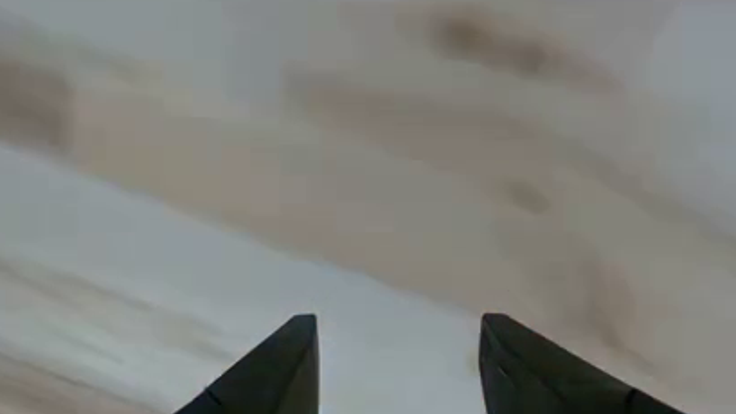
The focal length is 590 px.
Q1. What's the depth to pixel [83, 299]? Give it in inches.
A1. 8.6 inches.

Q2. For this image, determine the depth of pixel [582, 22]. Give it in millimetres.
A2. 152 millimetres.

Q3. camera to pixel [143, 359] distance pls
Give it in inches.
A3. 8.9 inches.

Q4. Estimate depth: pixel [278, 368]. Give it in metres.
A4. 0.079 metres.

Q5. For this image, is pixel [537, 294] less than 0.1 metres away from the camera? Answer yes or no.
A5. No.

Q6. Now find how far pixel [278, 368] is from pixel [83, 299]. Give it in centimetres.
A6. 17.0 centimetres.

